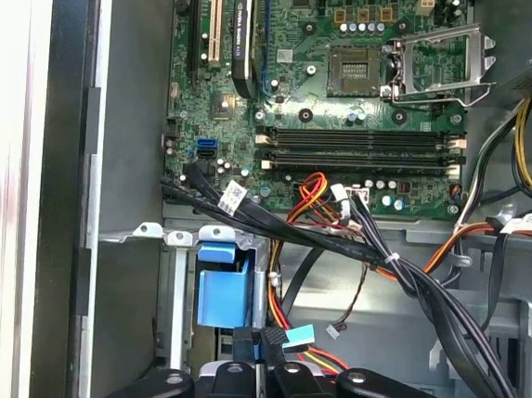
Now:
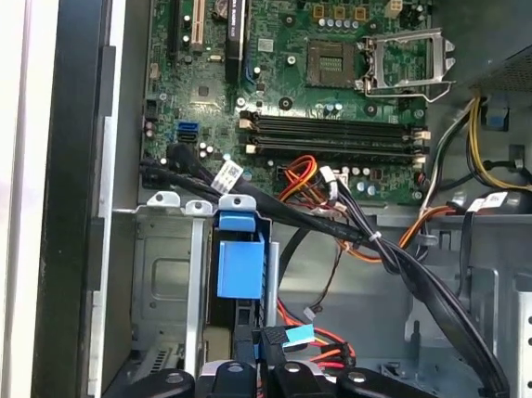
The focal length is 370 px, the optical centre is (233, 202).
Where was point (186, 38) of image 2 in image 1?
[204, 56]
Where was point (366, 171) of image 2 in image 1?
[392, 184]
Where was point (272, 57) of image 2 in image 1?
[292, 68]
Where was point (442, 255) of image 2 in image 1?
[479, 278]
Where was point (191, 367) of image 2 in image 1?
hidden
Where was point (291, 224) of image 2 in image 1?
[300, 243]
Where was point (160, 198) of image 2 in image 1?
[144, 229]
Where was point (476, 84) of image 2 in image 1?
[521, 85]
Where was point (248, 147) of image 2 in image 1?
[263, 162]
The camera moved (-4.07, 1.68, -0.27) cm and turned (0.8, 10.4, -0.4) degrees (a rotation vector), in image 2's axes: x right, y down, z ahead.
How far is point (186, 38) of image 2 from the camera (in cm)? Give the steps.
In image 1: (204, 56)
Lens distortion: small
With the camera's turn undone = (204, 56) rotated by (-0.8, -10.4, 0.4) degrees = (136, 57)
Shift in x = 136 - 186 = -50 px
Pixels from centre = 136 - 233 = -97 px
Depth = (focal length * move right - pixels from centre * move ahead) / shift = (370 * (-4.07) - (-97) * (-0.27)) / (-50) = (-1505.9 - 26.19) / (-50) = -1532.09 / (-50) = 30.6 cm
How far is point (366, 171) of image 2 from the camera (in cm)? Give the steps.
In image 1: (392, 184)
Lens distortion: small
With the camera's turn undone = (392, 184) rotated by (-0.8, -10.4, 0.4) degrees = (317, 191)
Shift in x = 317 - 366 = -49 px
Pixels from centre = 317 - 233 = 84 px
Depth = (focal length * move right - pixels from centre * move ahead) / shift = (370 * (-4.07) - 84 * (-0.27)) / (-49) = (-1505.9 - (-22.68)) / (-49) = -1483.22 / (-49) = 30.3 cm
